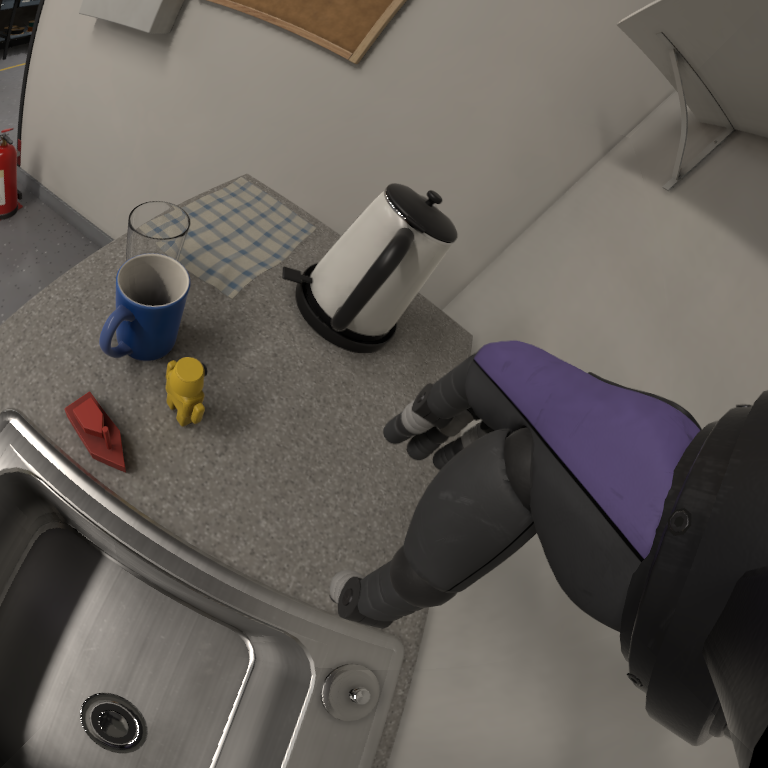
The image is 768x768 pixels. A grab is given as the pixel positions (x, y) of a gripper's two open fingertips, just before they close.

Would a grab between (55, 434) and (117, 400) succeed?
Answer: Yes

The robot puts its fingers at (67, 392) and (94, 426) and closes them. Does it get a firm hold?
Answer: No

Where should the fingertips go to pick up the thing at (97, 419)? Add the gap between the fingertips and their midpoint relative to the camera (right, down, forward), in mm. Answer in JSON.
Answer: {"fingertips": [[92, 462], [96, 391]], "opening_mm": 77, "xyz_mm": [-285, 41, 277]}

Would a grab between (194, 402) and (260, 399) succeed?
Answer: No

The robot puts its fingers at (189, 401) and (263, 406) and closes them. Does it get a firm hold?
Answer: No

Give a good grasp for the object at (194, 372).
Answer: [[158, 386], [217, 401]]

